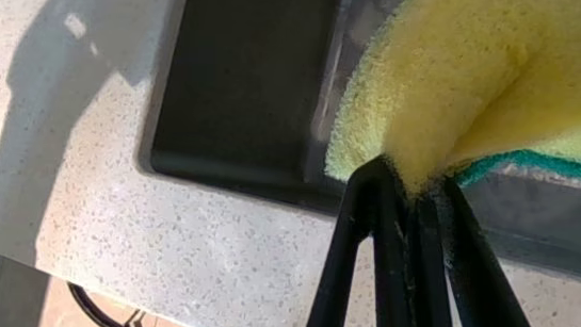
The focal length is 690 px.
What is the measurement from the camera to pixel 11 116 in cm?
63.7

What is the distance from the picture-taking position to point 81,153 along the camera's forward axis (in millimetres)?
578

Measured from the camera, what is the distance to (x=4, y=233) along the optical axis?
0.616m

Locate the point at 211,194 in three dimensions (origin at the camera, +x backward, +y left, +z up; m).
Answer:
(-0.496, 0.056, -0.022)

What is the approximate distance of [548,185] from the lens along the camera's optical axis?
581 mm

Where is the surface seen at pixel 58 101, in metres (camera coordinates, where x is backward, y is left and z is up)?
(-0.605, 0.197, 0.052)

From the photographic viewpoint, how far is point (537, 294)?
0.361m

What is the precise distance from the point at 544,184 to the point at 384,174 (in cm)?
51.5

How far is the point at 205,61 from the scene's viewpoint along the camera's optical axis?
58.0cm

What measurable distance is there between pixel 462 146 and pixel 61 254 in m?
0.509

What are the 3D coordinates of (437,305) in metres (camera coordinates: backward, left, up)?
(-0.093, -0.020, -0.019)

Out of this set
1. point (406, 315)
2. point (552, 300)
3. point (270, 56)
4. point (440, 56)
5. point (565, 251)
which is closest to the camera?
point (406, 315)

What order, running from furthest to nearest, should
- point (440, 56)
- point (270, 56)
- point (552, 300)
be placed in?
point (270, 56) → point (552, 300) → point (440, 56)

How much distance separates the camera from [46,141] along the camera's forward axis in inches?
23.79

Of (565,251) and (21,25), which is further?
(21,25)

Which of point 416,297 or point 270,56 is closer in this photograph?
point 416,297

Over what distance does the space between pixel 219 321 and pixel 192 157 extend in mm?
162

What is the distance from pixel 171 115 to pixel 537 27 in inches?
18.14

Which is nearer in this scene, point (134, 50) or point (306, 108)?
point (134, 50)

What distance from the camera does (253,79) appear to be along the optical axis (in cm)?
62.5

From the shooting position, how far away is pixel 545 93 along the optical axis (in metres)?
0.120

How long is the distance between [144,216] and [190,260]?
58mm

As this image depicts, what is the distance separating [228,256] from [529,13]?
1.239ft
